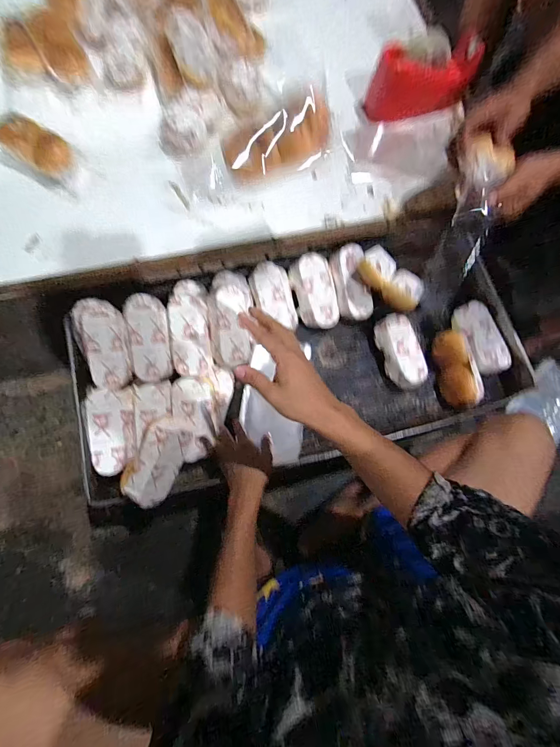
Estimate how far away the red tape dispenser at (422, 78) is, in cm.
67.4
